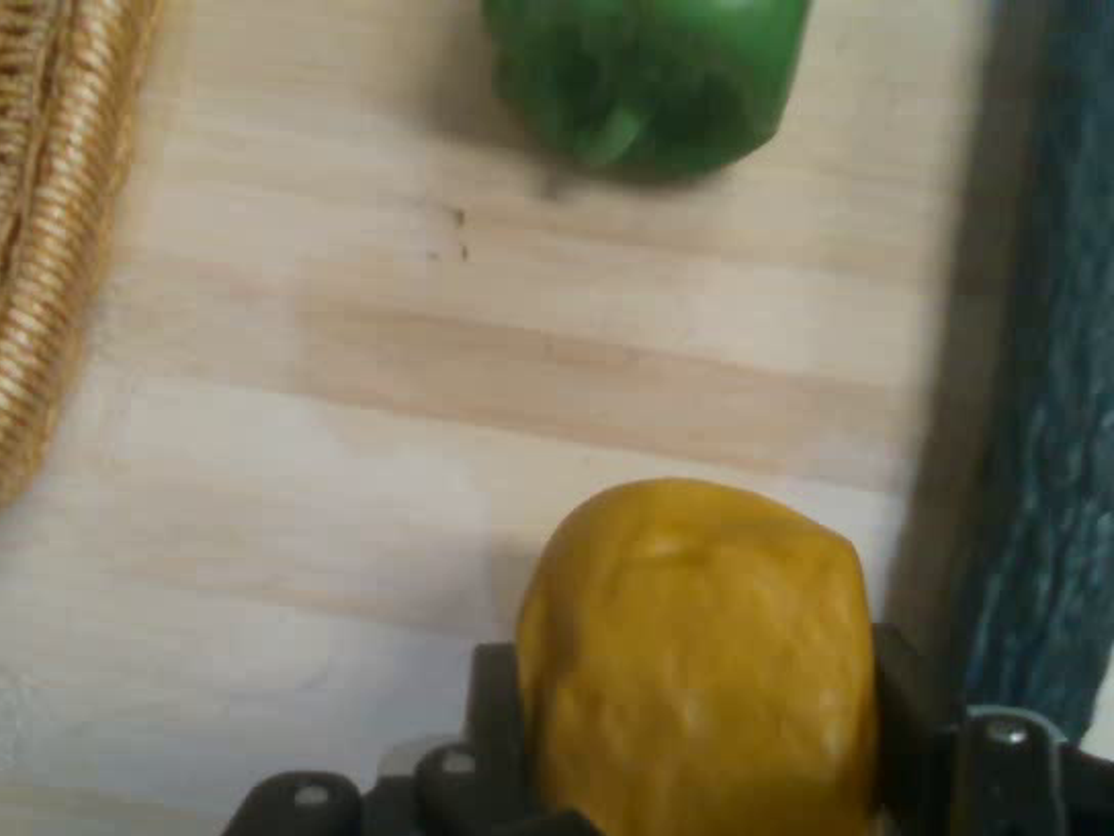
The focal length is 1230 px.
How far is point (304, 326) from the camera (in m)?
0.29
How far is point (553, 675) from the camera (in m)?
0.16
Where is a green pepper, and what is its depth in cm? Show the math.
Location: (644, 87)
Edge pixels: (498, 89), (789, 89)
Span in the image = 789 - 498 = 291 px
True span: about 6.5 cm
Depth = focal length * true span / span in the image = 1230 * 6.5 / 291 = 27.5 cm
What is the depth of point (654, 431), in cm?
28.0
